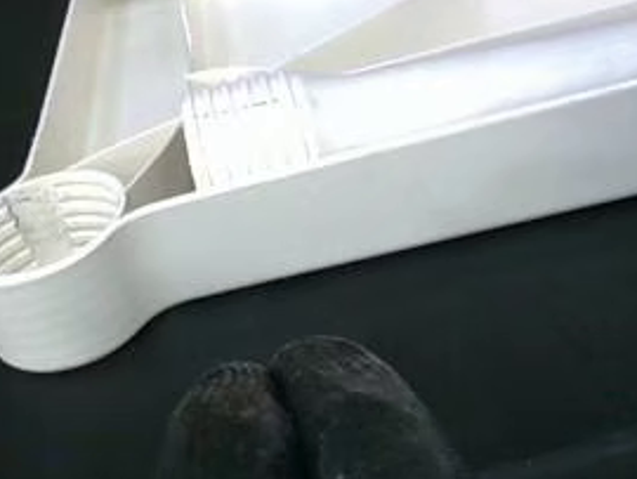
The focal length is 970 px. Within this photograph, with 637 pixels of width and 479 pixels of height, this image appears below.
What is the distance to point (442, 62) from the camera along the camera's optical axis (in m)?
0.274

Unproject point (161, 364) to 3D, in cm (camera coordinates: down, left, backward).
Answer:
(3.4, 4.2, -25.8)

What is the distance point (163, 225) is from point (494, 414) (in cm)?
9.7

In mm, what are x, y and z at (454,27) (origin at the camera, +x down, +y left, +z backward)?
(-75, -48, -355)

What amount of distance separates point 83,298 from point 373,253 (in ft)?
0.265

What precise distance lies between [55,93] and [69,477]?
0.163 metres

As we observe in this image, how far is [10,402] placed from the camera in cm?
25.7

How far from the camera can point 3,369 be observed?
270mm

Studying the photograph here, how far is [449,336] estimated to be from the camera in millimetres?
244

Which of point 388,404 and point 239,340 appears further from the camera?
point 239,340

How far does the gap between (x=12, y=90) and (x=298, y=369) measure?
38.9 cm

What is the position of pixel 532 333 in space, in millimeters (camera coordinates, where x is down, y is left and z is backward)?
(23, -51, -239)

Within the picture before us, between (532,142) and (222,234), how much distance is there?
0.275ft

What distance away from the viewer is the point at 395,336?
0.248m

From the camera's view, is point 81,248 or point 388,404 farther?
point 81,248

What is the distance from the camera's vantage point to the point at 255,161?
0.845 feet

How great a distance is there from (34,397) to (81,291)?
0.112 ft

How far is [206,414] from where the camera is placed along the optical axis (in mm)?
78

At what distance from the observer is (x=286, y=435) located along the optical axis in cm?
7.7

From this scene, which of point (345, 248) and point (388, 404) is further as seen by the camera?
point (345, 248)

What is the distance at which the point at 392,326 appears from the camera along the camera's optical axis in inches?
9.89
